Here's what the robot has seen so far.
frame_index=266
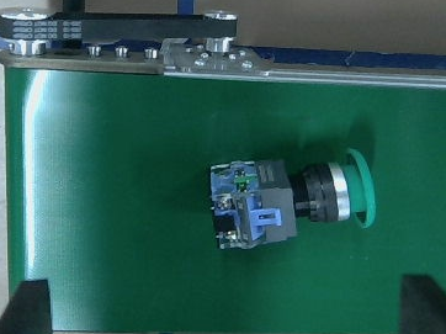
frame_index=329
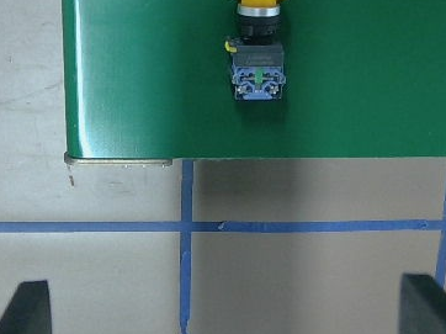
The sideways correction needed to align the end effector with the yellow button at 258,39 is 43 millimetres right.
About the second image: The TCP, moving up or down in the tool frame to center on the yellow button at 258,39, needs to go 62 millimetres up.
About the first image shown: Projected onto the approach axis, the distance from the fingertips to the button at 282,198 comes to 116 millimetres.
